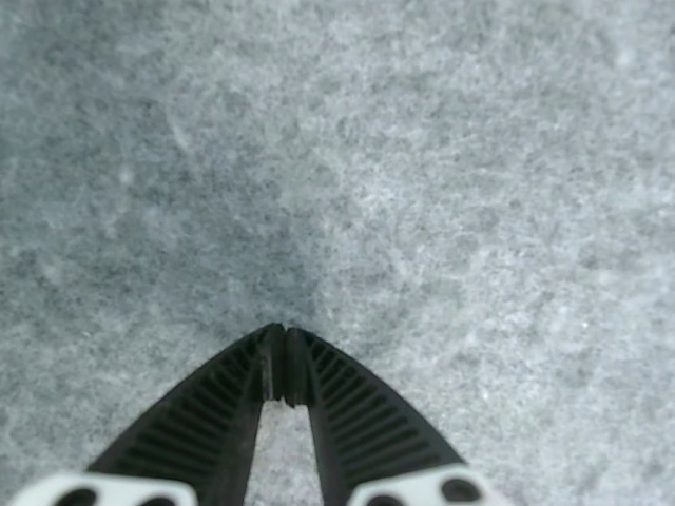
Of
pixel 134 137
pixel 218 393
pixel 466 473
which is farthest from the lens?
pixel 134 137

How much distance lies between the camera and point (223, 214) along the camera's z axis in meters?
0.121

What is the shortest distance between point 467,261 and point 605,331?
38mm

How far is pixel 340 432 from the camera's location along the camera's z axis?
3.50 inches

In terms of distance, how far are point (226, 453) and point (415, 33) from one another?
9.7cm

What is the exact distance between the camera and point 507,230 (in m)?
0.117

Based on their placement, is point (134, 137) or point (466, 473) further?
point (134, 137)

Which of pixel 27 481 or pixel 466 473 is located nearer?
pixel 466 473

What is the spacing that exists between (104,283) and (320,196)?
0.061m

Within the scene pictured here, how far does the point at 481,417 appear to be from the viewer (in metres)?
0.126

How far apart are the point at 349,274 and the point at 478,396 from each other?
0.151 ft

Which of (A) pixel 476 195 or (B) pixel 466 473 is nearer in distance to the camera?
(B) pixel 466 473

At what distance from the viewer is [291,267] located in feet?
0.401

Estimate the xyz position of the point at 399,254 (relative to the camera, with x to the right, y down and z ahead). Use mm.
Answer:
(17, 2, 120)

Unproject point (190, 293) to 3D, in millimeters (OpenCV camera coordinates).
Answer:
(-37, 12, 125)

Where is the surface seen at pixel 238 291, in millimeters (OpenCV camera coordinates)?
(-24, 11, 124)

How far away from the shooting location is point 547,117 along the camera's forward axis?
11.2 centimetres

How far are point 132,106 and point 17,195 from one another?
3.8 centimetres

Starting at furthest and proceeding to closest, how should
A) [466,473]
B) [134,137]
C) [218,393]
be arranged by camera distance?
[134,137], [218,393], [466,473]

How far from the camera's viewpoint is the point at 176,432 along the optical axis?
8.6 centimetres

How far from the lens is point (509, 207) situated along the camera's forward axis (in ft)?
0.381

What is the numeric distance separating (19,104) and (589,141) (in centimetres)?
13.8

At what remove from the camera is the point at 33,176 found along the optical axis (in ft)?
0.400
